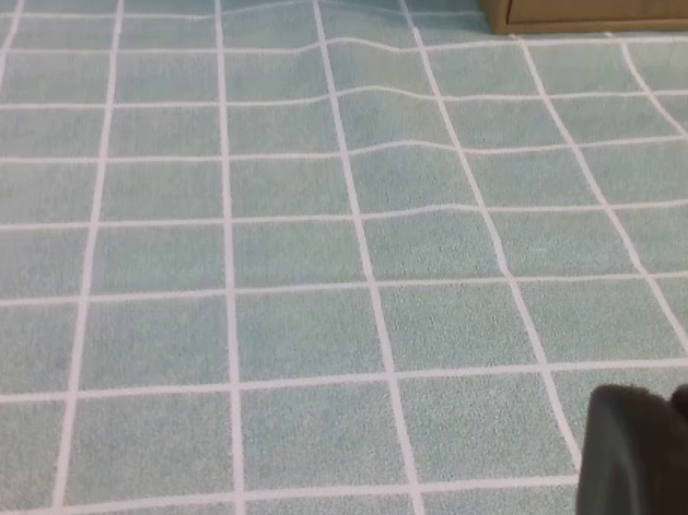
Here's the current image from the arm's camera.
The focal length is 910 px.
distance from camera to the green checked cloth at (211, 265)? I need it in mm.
304 millimeters
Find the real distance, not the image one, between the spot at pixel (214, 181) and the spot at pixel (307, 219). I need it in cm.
4.0 centimeters
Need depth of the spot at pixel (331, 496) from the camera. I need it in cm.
24.0 centimeters
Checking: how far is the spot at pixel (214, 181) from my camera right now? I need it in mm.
339 millimeters
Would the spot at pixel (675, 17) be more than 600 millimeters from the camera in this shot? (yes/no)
no
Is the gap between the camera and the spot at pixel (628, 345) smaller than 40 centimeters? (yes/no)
yes
